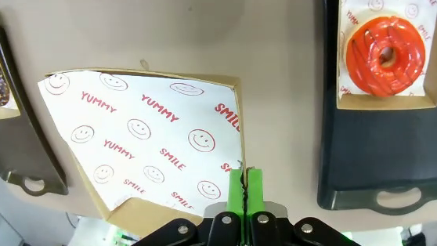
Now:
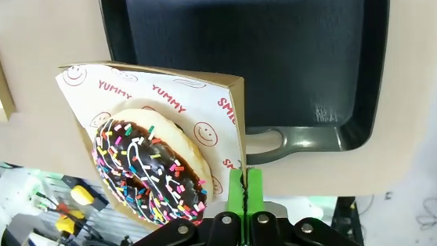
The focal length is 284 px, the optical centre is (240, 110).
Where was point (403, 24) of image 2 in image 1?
out of view
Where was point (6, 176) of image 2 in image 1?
[88, 225]
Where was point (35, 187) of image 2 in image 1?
[118, 231]
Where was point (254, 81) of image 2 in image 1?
[412, 158]
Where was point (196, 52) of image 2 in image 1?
[380, 142]
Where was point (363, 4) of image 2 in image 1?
out of view
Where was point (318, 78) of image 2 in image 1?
out of view
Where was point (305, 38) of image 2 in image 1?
out of view
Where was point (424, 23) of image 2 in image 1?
out of view
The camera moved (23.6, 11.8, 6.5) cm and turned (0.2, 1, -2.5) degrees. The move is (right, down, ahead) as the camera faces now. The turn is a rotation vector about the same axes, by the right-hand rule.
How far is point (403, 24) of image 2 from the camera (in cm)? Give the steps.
Same point in image 1: out of view, so can't triangulate
Estimated depth ≈ 25.9 cm
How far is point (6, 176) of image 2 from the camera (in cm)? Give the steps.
Same point in image 1: (88, 225)
Lens distortion: too large to triangulate
Estimated depth ≈ 64.9 cm
